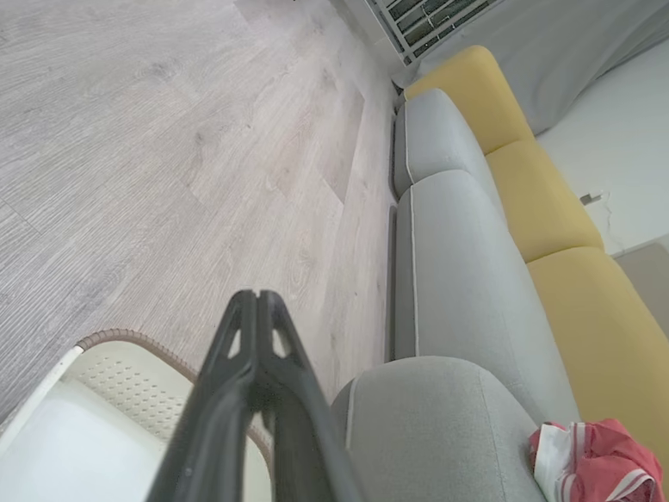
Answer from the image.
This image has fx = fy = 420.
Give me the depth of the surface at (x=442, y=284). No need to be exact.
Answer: ~1.3 meters
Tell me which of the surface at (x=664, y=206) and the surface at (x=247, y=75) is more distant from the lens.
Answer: the surface at (x=664, y=206)
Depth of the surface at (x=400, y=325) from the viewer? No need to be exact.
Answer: ~1.3 meters
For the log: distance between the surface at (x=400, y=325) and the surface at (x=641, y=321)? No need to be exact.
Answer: ~1.0 meters
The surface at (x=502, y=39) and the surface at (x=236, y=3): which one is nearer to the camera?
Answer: the surface at (x=236, y=3)
